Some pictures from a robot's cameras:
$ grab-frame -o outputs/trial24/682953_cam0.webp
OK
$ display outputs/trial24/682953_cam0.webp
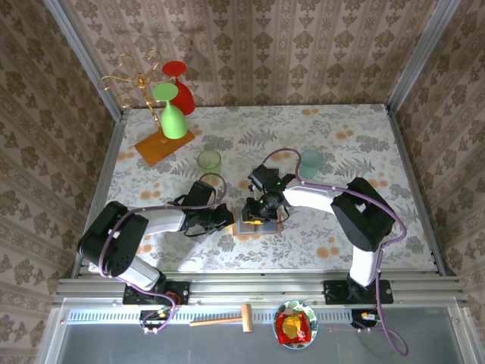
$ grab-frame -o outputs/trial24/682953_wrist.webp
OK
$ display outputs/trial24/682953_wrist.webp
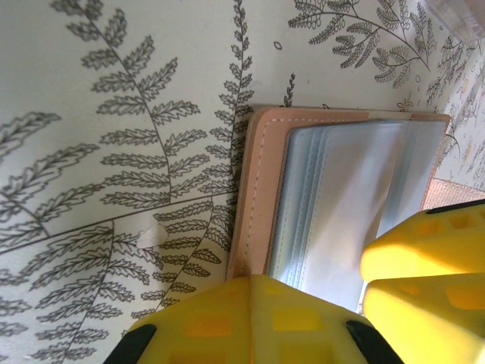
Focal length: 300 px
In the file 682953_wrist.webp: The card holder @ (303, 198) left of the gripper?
no
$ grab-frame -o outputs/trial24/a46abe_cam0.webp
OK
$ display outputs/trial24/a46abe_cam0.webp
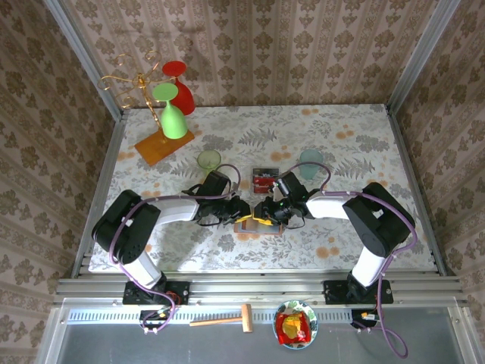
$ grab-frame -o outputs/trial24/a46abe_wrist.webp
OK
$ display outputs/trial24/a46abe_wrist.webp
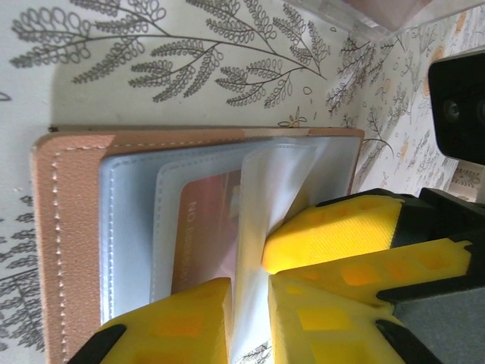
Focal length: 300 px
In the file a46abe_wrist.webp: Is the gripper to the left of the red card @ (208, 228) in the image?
no
